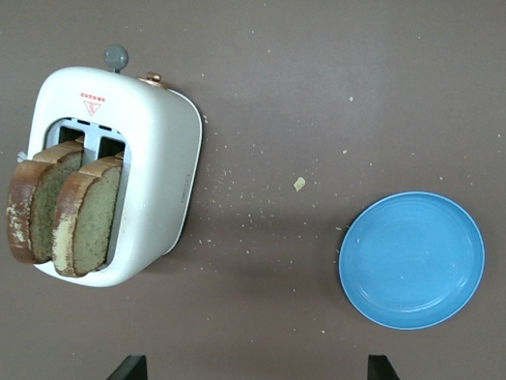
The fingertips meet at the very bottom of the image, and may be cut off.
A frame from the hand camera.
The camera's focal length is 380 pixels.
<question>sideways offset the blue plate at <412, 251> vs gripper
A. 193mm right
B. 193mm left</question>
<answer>A</answer>
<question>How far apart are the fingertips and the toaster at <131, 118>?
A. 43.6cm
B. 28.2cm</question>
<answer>B</answer>
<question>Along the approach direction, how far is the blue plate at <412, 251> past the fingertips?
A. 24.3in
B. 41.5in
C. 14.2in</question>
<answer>C</answer>
